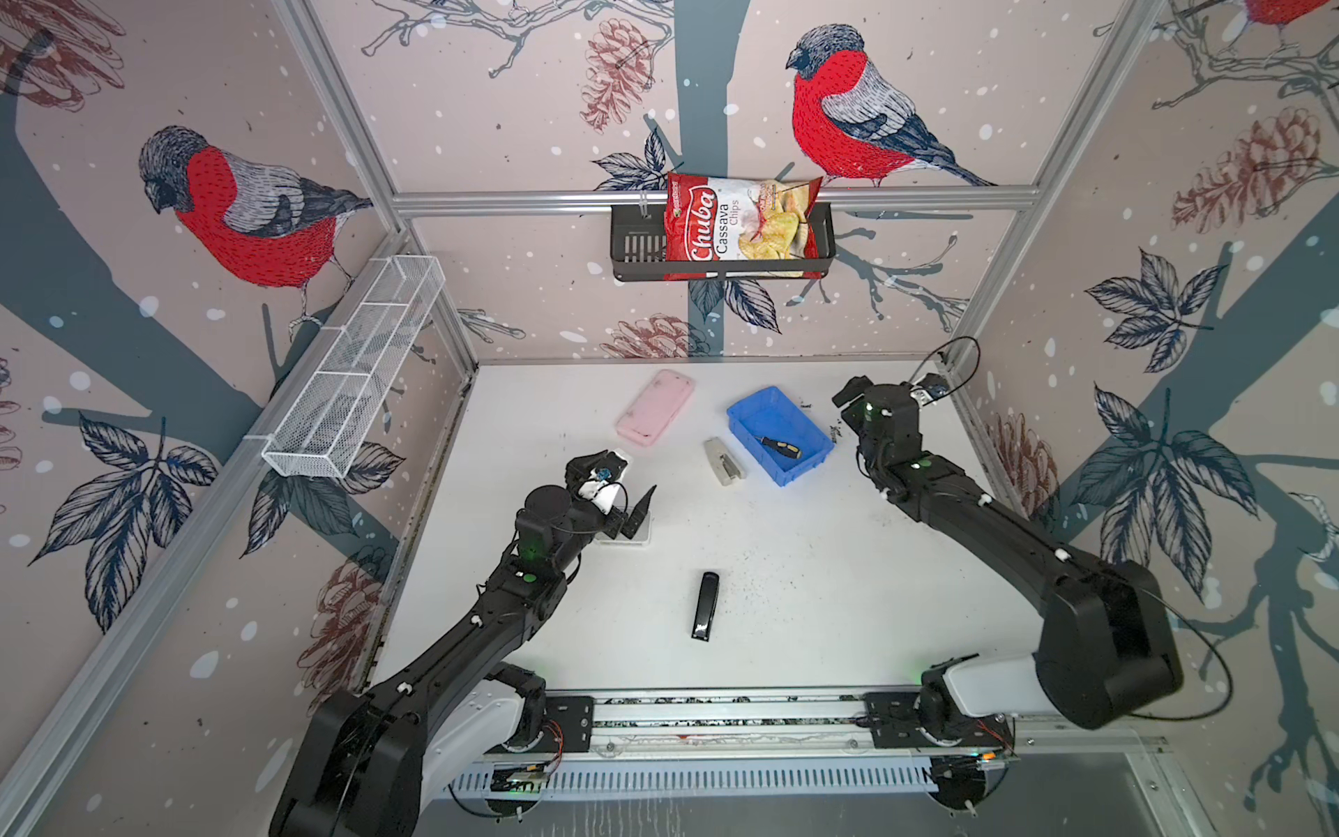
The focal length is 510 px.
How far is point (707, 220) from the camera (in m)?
0.896
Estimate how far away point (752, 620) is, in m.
0.850
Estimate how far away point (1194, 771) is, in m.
0.713
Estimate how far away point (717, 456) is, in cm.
103.4
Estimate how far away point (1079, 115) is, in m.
0.829
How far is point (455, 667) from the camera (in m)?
0.490
